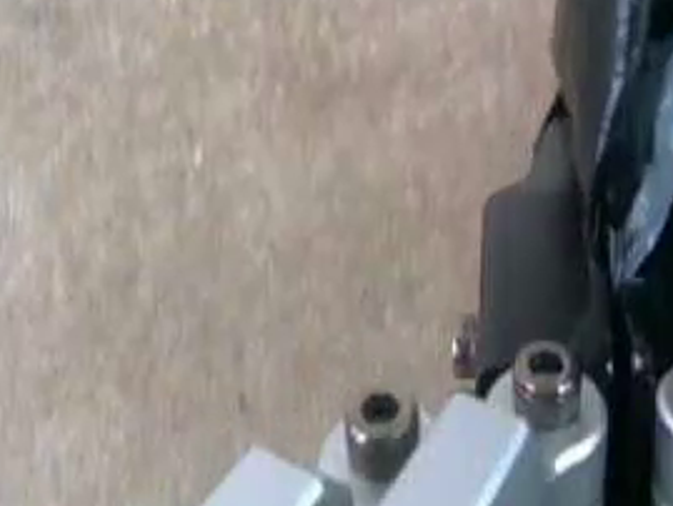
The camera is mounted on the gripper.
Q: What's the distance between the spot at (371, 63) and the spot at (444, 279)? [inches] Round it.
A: 4 in
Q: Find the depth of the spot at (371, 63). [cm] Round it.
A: 40 cm
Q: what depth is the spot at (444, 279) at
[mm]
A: 364 mm
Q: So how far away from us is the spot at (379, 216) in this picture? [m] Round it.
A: 0.38 m
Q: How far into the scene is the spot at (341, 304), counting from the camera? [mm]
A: 366 mm
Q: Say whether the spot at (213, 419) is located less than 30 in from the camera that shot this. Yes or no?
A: Yes
